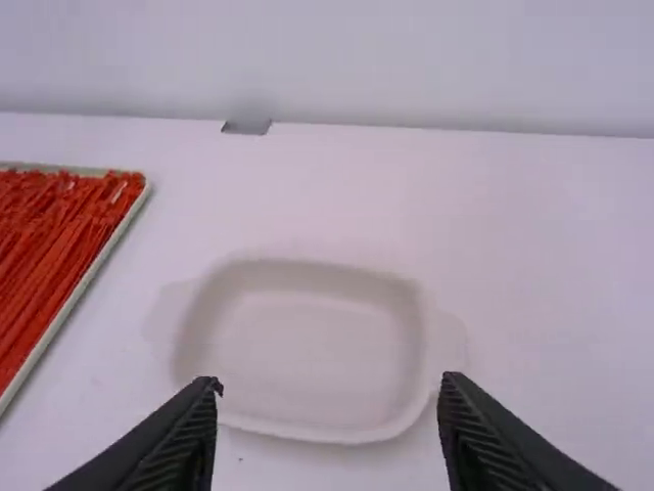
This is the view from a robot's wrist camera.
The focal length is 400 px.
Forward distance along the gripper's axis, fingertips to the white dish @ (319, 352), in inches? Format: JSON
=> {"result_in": 7.3}
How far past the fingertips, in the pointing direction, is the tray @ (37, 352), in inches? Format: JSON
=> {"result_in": 7.3}
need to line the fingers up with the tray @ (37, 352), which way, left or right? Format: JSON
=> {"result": "left"}
